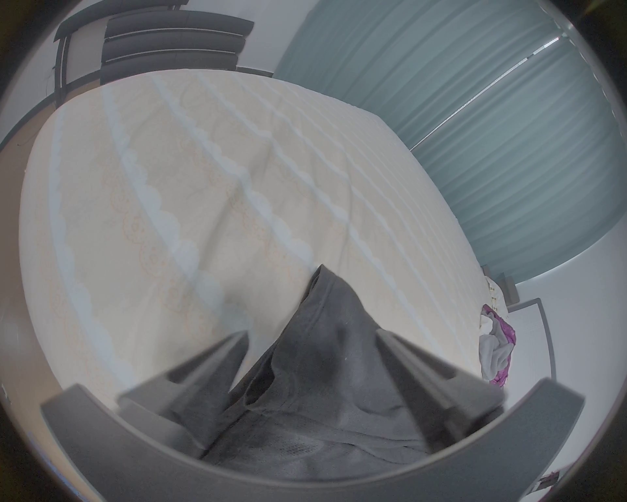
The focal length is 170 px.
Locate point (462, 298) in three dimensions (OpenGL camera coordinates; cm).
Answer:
(44.2, -13.8, -38.7)

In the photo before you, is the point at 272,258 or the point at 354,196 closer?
the point at 272,258

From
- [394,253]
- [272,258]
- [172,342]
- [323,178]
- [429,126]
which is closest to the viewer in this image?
[172,342]

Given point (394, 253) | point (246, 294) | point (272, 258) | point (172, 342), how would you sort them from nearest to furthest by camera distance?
1. point (172, 342)
2. point (246, 294)
3. point (272, 258)
4. point (394, 253)

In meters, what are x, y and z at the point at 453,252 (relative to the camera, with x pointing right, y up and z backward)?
(0.485, -0.003, -0.481)

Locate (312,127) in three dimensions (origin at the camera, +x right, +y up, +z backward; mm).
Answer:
(-1, 230, -271)

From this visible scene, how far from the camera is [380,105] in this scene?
1.014 metres

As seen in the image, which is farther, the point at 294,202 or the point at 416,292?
the point at 416,292

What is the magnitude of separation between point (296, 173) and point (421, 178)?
2.515 ft

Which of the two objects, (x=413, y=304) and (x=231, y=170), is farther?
(x=413, y=304)

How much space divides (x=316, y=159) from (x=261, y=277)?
0.192 metres

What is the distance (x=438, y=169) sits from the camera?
1048 millimetres

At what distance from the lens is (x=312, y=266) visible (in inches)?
5.92

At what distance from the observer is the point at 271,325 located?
112mm

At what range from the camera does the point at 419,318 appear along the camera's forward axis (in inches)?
8.52

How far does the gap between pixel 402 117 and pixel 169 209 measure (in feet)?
5.063

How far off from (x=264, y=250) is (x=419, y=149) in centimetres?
148.7

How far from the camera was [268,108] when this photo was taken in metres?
0.230

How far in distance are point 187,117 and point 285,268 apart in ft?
0.696

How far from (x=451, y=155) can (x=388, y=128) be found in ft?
1.842

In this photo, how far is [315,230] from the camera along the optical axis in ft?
0.556

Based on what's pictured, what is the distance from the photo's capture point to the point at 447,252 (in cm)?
42.8

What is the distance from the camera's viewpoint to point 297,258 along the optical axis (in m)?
0.145
